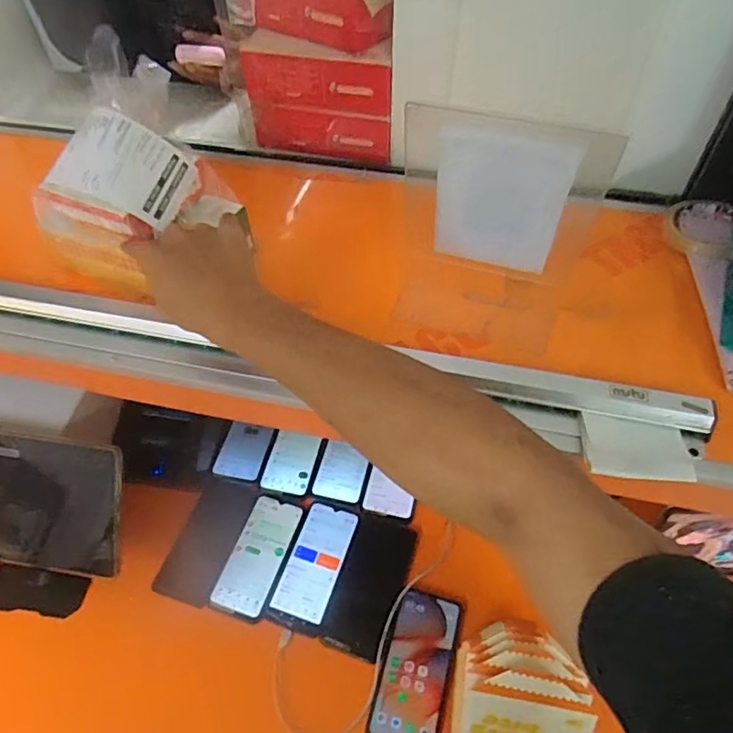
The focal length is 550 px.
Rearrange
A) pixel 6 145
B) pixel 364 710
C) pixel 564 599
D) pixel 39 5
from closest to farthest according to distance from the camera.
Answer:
pixel 564 599 < pixel 364 710 < pixel 39 5 < pixel 6 145

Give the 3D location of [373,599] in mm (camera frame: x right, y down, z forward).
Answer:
(9, 297, 699)

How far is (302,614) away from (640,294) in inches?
21.41

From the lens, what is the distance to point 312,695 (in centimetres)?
63.5

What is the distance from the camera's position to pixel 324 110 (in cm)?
66.8

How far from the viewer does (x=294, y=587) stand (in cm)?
71.1

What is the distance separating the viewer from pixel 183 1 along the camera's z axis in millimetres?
714

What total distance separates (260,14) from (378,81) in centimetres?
15.5

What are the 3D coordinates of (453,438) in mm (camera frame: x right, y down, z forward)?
(54, 44, 339)

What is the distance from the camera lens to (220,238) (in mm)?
441

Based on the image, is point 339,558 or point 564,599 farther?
point 339,558

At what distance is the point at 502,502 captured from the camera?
0.320 m

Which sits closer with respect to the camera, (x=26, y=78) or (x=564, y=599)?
(x=564, y=599)

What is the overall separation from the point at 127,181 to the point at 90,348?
0.161 meters

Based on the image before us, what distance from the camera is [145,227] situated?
49.0 cm

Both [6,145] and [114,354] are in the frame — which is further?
[6,145]

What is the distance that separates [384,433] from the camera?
0.360 metres

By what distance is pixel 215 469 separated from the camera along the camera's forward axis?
81.6cm

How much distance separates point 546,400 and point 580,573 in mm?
208

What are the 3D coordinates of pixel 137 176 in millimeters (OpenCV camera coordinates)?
(-201, -167, 479)

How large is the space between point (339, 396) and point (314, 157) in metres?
0.463

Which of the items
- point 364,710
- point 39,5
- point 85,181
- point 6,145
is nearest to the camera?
point 85,181

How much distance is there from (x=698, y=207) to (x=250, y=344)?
54.0 centimetres
